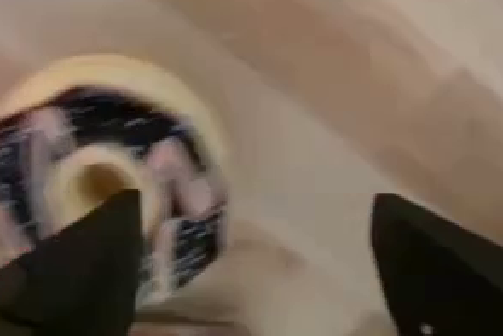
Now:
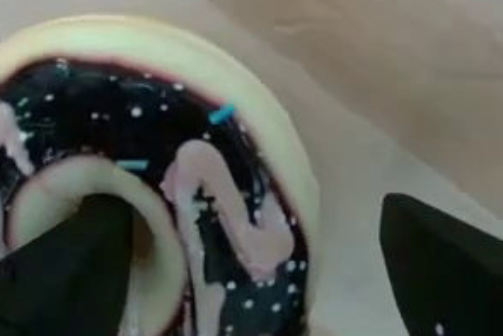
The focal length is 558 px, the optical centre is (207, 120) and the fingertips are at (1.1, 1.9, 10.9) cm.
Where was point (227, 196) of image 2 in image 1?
[182, 169]
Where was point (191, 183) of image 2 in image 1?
[161, 161]
